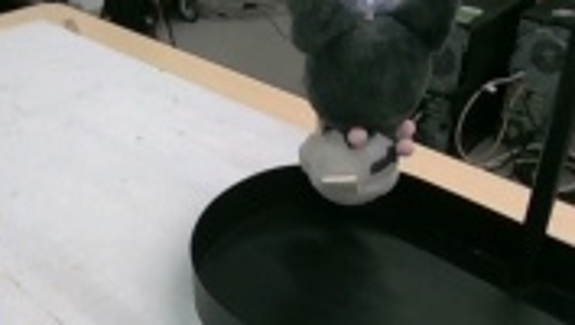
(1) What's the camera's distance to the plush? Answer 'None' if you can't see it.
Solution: 0.341 metres
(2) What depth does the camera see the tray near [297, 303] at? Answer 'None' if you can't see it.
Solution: 0.362 metres
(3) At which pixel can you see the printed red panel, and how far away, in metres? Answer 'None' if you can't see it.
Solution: None
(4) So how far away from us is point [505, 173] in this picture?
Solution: 1.693 metres
